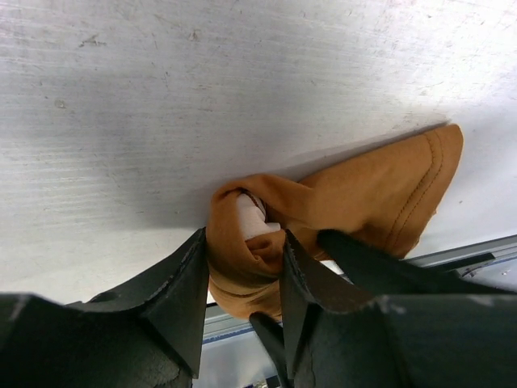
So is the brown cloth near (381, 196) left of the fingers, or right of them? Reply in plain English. Should be right.
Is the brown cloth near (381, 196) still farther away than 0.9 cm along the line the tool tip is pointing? Yes.
